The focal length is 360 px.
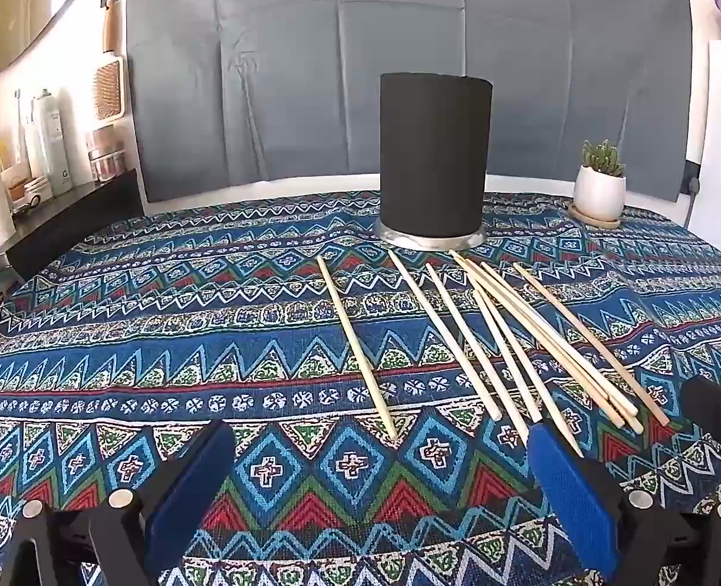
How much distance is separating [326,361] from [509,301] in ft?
0.46

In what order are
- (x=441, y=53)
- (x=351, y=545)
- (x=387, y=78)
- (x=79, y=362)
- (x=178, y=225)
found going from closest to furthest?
1. (x=351, y=545)
2. (x=79, y=362)
3. (x=387, y=78)
4. (x=178, y=225)
5. (x=441, y=53)

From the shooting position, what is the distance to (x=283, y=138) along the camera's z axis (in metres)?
0.57

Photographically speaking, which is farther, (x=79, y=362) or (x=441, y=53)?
(x=441, y=53)

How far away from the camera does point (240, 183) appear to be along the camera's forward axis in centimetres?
60.6

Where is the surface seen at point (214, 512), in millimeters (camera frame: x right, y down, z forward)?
(-62, 89, 122)

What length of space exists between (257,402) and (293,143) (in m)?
0.51

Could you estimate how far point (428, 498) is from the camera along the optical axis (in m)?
0.13

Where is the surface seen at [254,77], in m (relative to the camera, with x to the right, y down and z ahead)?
(-0.179, -0.362, 0.512)

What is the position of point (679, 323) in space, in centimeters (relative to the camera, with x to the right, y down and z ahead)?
(27.5, 2.0, 22.3)

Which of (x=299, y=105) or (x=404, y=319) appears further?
(x=299, y=105)

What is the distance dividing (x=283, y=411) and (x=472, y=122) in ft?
0.90

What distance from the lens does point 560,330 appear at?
22.1 cm

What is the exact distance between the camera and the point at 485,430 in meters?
0.16

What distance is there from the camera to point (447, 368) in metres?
0.20

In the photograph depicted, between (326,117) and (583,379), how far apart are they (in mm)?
545

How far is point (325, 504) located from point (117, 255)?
1.311 feet

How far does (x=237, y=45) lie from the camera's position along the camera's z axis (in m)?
0.48

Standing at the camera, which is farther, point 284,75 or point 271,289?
point 284,75

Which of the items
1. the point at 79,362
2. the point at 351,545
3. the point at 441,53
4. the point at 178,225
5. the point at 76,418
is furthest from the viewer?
the point at 441,53

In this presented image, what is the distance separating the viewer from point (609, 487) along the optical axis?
0.06 metres

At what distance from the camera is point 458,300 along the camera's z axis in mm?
257

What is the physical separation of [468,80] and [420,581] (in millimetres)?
338
